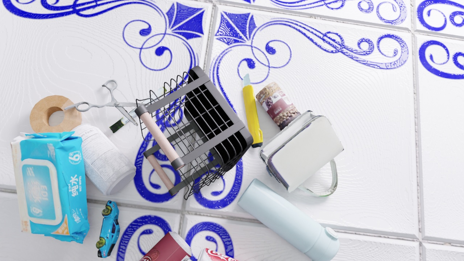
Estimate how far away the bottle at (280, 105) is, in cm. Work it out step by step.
Edge pixels: (263, 87), (290, 122)
Physical size ≈ 9.5 cm
Size in the image = √((290 - 263)² + (122 - 87)²) = 44 px
Focal length ≈ 330 px
Depth = focal length × physical size / size in the image = 330 × 9.5 / 44 = 71.2 cm
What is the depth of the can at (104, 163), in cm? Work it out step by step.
Edge pixels: (72, 130), (125, 186)
Physical size ≈ 15.2 cm
Size in the image = √((125 - 72)² + (186 - 130)²) = 77 px
Depth = focal length × physical size / size in the image = 330 × 15.2 / 77 = 65.1 cm
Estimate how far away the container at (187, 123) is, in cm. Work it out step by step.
Edge pixels: (165, 82), (226, 172)
Physical size ≈ 19.5 cm
Size in the image = √((226 - 165)² + (172 - 82)²) = 109 px
Depth = focal length × physical size / size in the image = 330 × 19.5 / 109 = 59.0 cm
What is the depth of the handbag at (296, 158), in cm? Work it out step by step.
Edge pixels: (282, 129), (334, 191)
Physical size ≈ 16.6 cm
Size in the image = √((334 - 282)² + (191 - 129)²) = 81 px
Depth = focal length × physical size / size in the image = 330 × 16.6 / 81 = 67.6 cm
